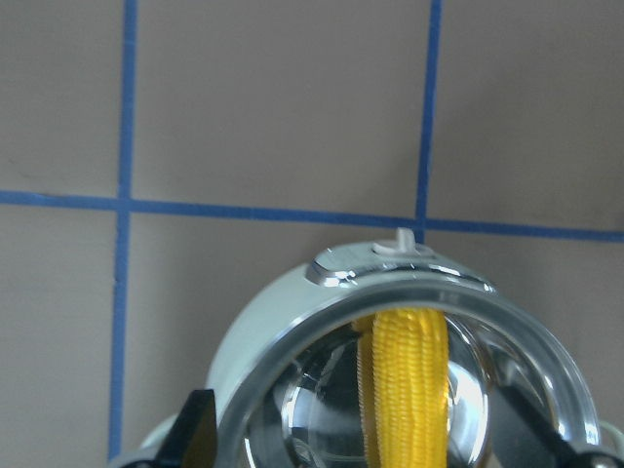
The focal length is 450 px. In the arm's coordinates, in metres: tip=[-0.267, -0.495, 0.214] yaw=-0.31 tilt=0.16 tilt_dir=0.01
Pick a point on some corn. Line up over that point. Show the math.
Corn: pixel (408, 345)
Spot straight below the gripper: (314, 335)
Gap right in the image ≈ 0.068 m
Gap up in the image ≈ -0.022 m
Image right, in the arm's axes = (cos(yaw), sin(yaw)) = (cos(-0.31), sin(-0.31)) = (0.952, -0.305)
Image up, in the arm's axes = (-sin(yaw), cos(yaw)) = (0.305, 0.952)
Move = gap right · image right + gap up · image up = 0.068 · (0.952, -0.305) + (-0.022) · (0.305, 0.952) = (0.058, -0.042) m
Target = tip + move = (-0.267, -0.495) + (0.058, -0.042) = (-0.209, -0.537) m
Distance to move = √(0.058² + (-0.042)²) = 0.072 m
Already lined up (within 0.02 m)? 0.072 ≥ 0.02, so no
